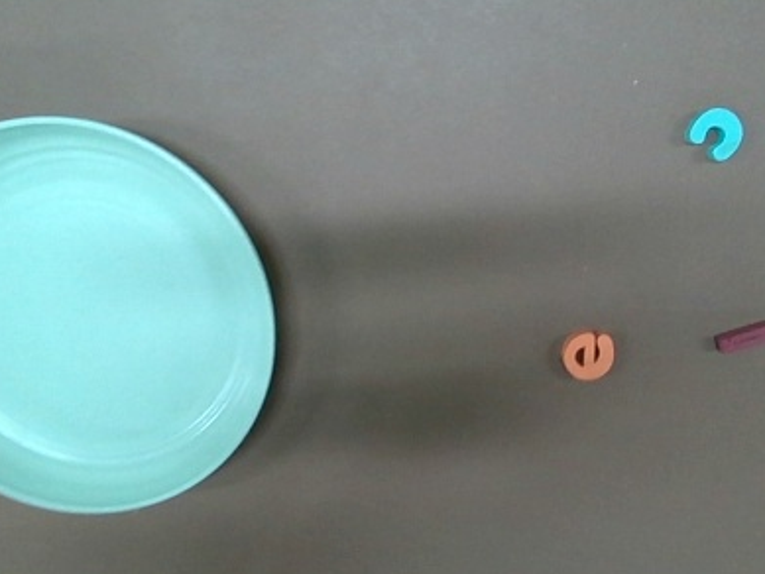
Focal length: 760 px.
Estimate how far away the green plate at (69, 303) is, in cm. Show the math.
Physical size ≈ 19.6 cm
Edge pixels: (68, 118), (68, 510)
Apparent size = 510 - 118 = 392 px
Distance = focal length · physical size / apparent size = 760 · 19.6 / 392 = 38.0 cm
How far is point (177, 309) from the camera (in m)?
0.385
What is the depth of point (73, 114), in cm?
36.5
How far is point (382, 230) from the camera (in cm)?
37.8
